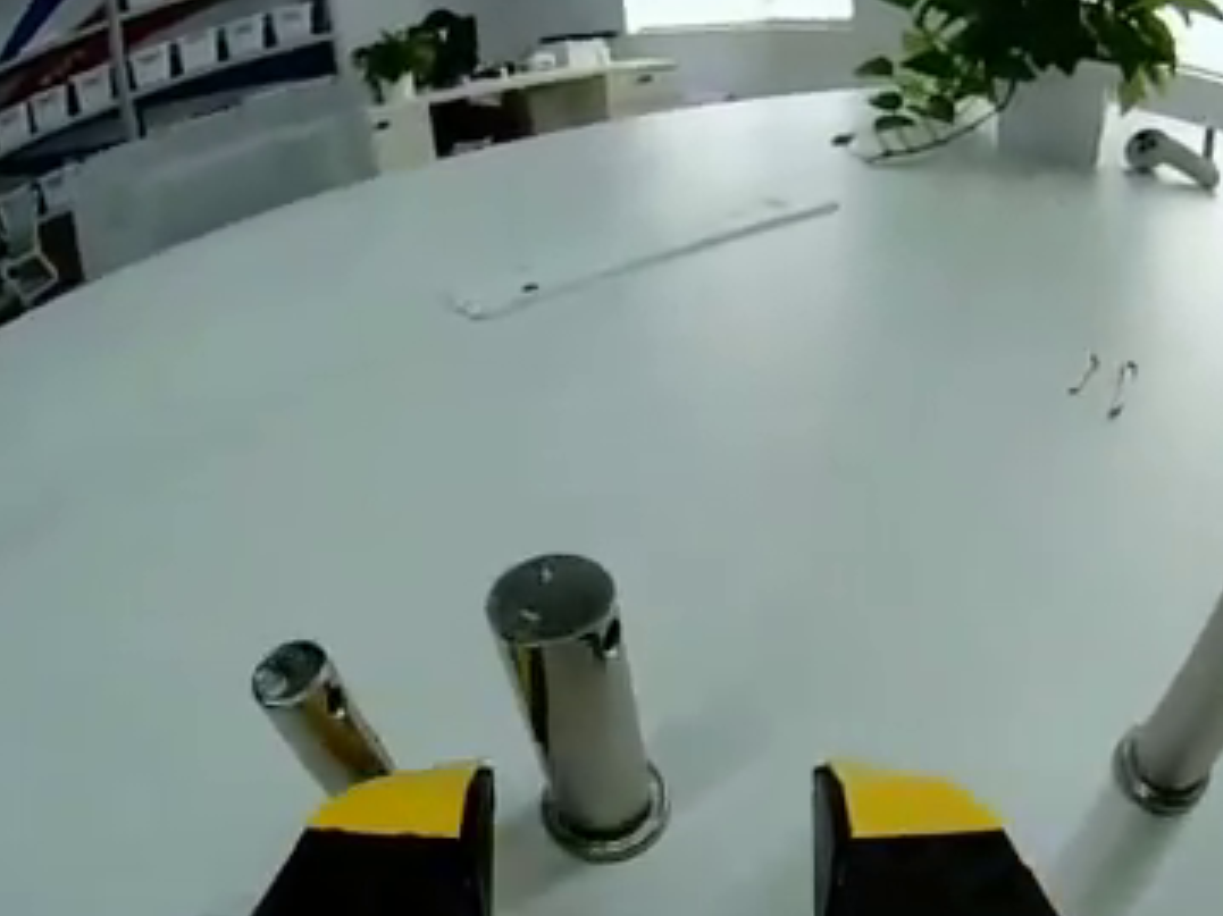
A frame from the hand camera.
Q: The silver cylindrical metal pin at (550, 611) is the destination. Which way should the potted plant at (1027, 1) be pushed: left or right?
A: left
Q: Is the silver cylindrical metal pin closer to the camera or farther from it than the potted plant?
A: closer
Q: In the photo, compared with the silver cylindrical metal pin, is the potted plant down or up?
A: up
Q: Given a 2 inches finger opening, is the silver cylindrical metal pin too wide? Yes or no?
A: no
